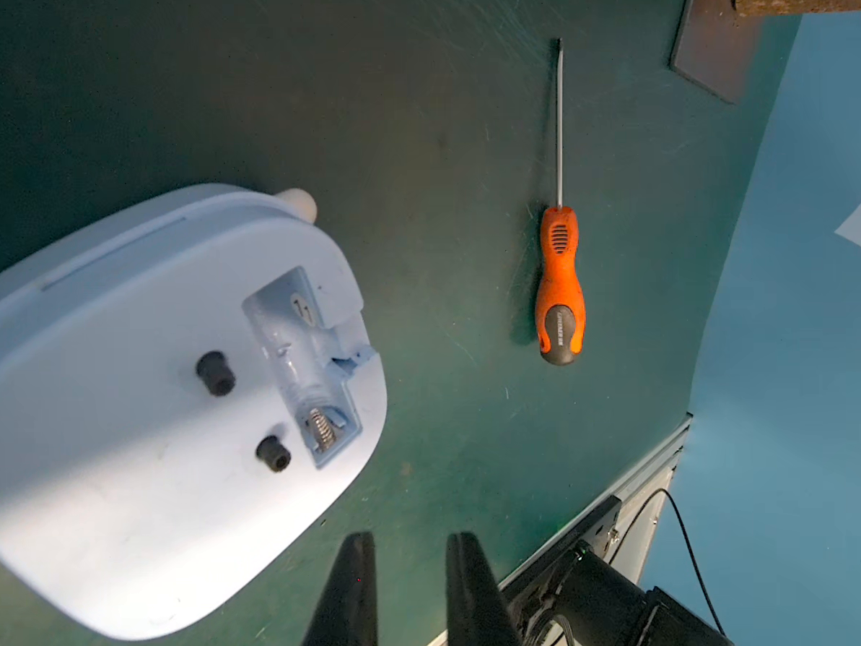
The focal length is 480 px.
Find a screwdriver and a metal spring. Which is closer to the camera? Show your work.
Screwdriver: pixel (557, 294), depth ≈ 25.2 cm
Metal spring: pixel (317, 420), depth ≈ 13.6 cm
Depths: 13.6 < 25.2
Answer: metal spring
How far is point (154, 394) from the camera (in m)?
0.102
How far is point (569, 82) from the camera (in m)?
0.231
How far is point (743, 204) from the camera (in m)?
0.514
